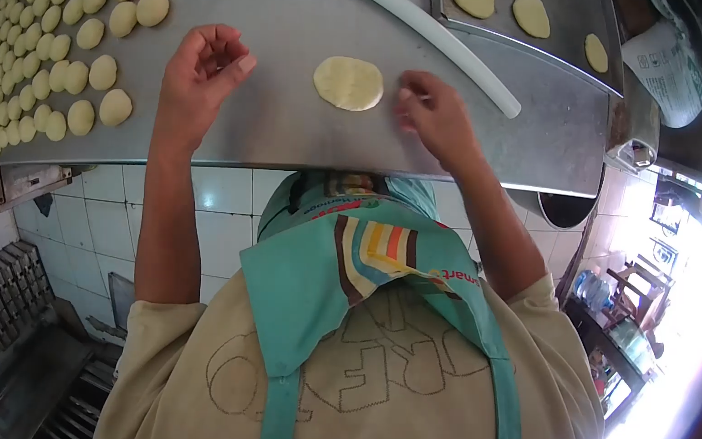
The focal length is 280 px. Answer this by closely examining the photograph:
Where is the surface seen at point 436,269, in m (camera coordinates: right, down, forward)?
(0.085, 0.050, 0.265)

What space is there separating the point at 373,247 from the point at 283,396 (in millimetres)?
173

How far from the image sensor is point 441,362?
18.6 cm

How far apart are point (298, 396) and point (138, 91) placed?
486mm

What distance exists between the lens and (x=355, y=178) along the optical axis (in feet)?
1.545

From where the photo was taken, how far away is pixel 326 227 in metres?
0.260

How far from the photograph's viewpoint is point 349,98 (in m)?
0.349

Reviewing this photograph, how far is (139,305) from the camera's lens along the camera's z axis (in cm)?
24.2

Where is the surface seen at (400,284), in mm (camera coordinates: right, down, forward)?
(47, 60, 253)

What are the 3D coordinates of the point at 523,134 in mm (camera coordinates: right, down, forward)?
(304, -136, 402)

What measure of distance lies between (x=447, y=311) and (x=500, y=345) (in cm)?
6.4

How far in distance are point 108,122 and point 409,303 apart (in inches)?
20.05

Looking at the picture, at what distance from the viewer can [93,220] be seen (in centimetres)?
129.6

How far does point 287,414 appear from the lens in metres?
0.143

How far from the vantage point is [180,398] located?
14.4 cm

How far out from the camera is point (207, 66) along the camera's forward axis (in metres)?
0.241
